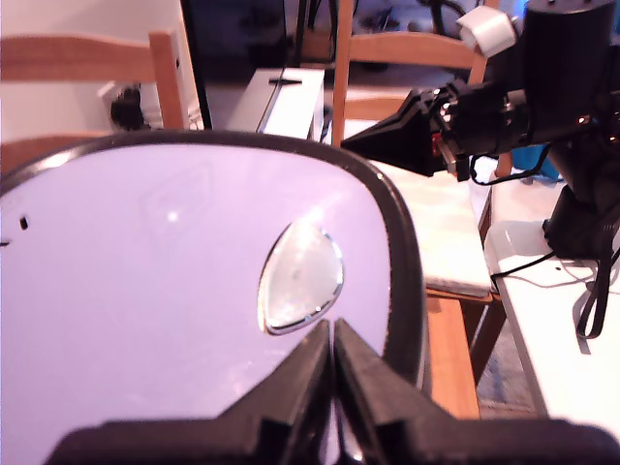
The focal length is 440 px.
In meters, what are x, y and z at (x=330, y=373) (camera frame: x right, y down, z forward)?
(0.005, 0.038, 0.116)

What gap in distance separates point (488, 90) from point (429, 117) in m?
0.048

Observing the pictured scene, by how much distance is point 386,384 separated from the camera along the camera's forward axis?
0.091 metres

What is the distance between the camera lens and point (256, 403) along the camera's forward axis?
0.085 metres

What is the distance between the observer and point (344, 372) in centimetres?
10.4

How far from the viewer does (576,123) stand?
334 millimetres

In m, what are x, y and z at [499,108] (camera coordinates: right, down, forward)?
(0.143, -0.094, 0.339)

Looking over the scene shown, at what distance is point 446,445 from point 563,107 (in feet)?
1.119

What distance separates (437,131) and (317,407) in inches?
12.08

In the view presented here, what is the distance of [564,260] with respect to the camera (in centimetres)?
46.1

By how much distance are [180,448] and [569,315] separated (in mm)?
438

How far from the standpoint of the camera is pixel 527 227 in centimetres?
50.4

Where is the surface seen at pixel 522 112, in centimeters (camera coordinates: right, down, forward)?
(16.0, -9.0, 33.7)

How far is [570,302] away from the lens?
418 mm

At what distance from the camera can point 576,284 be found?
1.429 feet

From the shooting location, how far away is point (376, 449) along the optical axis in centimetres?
7.3
